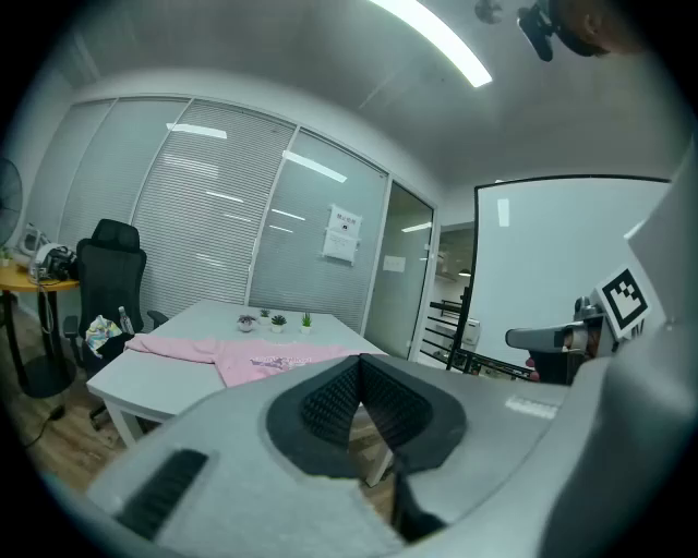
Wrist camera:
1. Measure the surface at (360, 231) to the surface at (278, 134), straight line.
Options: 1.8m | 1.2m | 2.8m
1.2m
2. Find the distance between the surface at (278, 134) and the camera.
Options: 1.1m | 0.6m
1.1m
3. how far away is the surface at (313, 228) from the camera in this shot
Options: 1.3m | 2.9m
1.3m
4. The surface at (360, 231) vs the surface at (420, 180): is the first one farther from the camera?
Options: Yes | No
No
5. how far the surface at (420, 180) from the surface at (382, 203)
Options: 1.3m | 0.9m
0.9m
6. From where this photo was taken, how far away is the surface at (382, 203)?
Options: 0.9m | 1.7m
1.7m
